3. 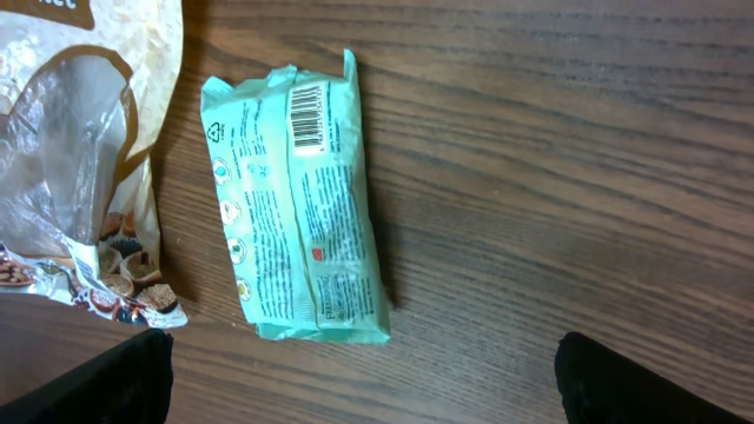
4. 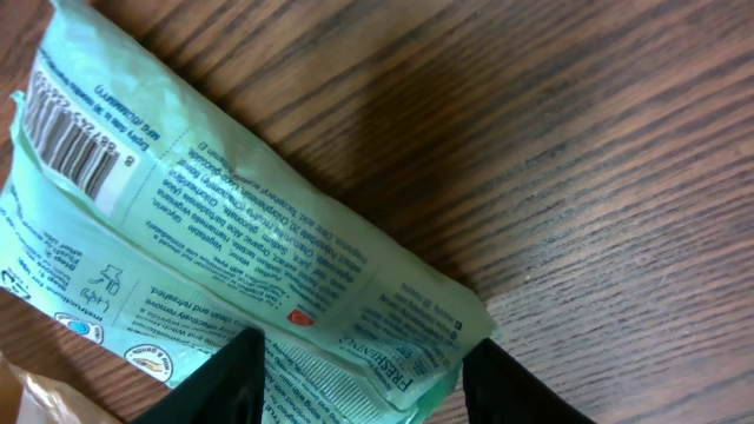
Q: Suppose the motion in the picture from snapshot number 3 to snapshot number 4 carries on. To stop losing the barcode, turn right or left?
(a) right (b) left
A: b
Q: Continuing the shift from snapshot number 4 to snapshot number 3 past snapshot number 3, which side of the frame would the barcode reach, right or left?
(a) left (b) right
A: b
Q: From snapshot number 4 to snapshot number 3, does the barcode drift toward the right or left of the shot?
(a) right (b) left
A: a
